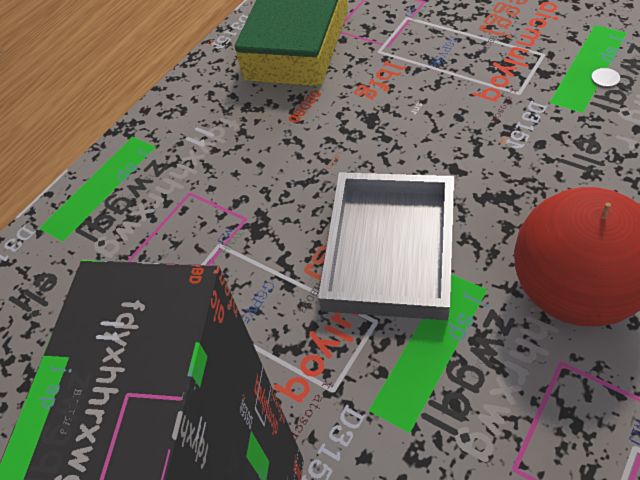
How much distance separates the camera from the coin at [605, 78]?
1) 47.3 centimetres
2) 77.1 centimetres
1

is the tray at [389, 246] behind the point at [323, 41] depth-wise
1) No
2) Yes
1

Using depth, how far is the coin at [605, 78] from the tray at [389, 246]?
1) 48.1 centimetres
2) 22.1 centimetres
2

